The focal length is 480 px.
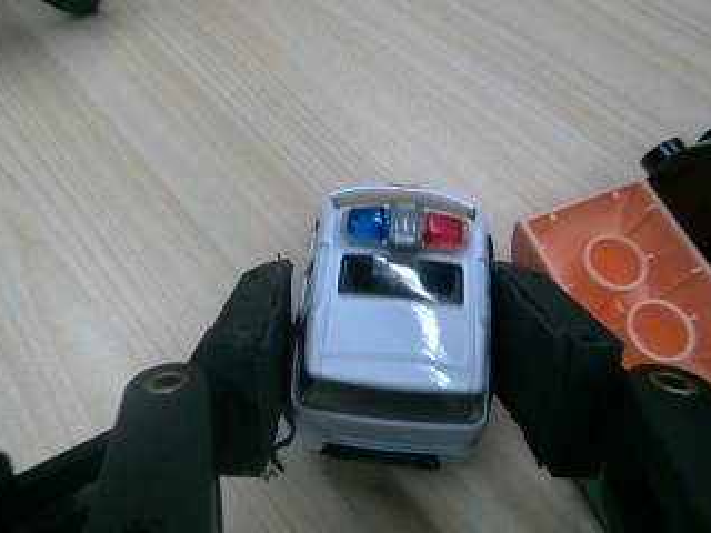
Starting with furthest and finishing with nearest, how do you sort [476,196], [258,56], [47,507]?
[258,56], [476,196], [47,507]

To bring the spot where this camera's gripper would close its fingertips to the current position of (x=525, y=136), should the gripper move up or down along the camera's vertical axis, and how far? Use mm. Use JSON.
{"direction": "up", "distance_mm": 45}

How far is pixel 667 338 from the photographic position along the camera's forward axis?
0.319ft

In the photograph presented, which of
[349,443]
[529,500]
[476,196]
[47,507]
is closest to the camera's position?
[47,507]

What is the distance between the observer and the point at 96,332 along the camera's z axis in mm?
121

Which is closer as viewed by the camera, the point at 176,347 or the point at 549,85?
the point at 176,347

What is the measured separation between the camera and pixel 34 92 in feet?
0.502

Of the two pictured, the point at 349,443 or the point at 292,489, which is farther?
the point at 292,489

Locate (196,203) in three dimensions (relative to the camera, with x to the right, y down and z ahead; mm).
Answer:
(-45, -18, 136)

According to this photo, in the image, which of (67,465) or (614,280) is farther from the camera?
(614,280)

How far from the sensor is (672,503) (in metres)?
0.051

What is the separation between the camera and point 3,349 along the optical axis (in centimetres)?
11.9

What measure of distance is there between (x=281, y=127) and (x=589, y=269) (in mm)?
95

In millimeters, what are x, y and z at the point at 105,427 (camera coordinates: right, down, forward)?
(-58, 38, 111)

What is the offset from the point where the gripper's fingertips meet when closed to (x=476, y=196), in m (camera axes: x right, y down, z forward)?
(0.027, -0.026, 0.024)

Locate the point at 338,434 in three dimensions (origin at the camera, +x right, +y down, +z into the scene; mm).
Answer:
(-3, 29, 82)

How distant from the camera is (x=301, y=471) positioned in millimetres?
108

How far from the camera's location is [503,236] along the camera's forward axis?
0.430 ft

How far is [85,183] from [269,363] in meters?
0.100

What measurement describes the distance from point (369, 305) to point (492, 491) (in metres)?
0.056

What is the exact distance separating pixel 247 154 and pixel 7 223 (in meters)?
0.070

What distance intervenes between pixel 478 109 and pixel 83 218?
0.396ft

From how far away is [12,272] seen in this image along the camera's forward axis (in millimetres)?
128

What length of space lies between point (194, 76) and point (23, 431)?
4.45 inches

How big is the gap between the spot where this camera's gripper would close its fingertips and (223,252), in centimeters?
4.7

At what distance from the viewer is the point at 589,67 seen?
0.156 m

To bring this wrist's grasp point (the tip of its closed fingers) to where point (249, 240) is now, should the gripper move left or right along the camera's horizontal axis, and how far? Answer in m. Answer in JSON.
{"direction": "left", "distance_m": 0.036}
